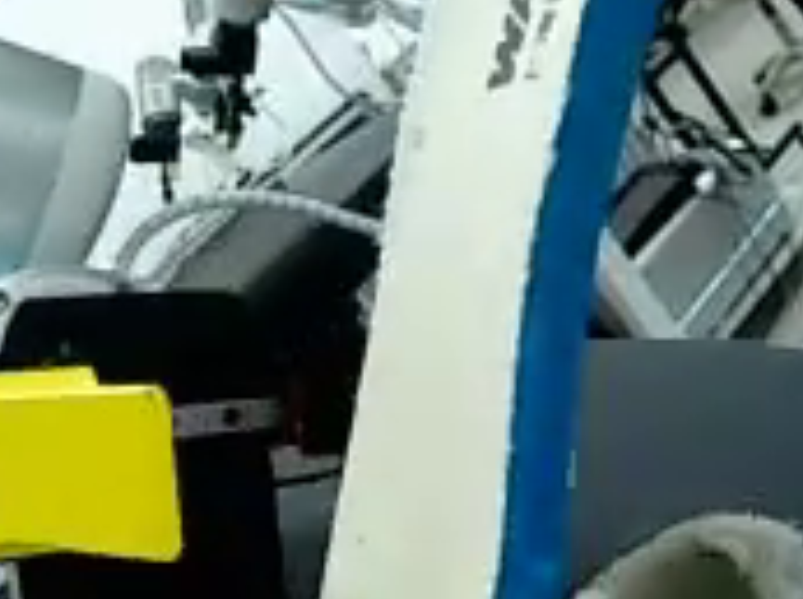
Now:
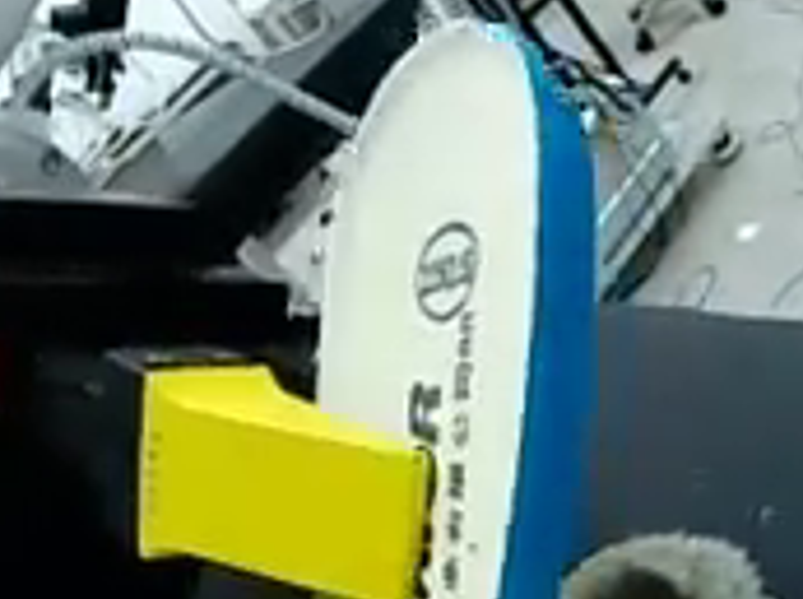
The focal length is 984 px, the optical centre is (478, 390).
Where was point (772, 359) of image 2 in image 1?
out of view
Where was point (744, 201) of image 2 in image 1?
out of view
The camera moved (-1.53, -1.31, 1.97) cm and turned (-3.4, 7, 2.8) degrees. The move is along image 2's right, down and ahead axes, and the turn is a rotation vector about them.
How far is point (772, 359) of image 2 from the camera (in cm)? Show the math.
Same point in image 1: out of view, so can't triangulate
Depth by eye ~ 24.3 cm
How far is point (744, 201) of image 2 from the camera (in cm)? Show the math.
Same point in image 1: out of view, so can't triangulate
Depth by eye ~ 184.4 cm
